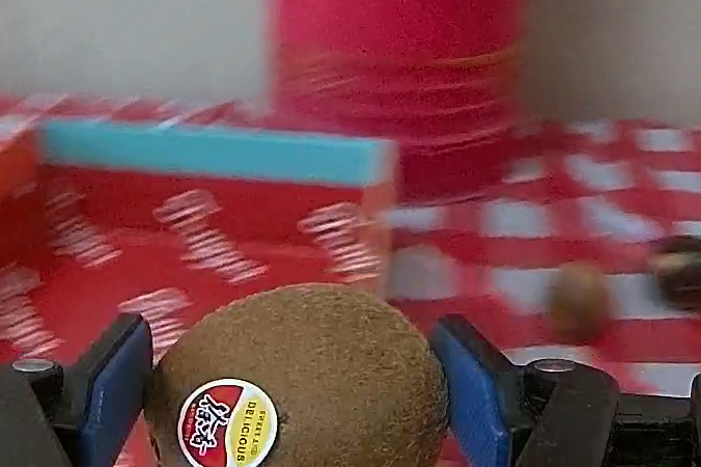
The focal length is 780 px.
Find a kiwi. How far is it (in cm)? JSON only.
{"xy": [354, 384], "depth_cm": 12.2}
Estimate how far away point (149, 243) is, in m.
0.358
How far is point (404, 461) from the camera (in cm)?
12.1
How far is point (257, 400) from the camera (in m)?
0.121
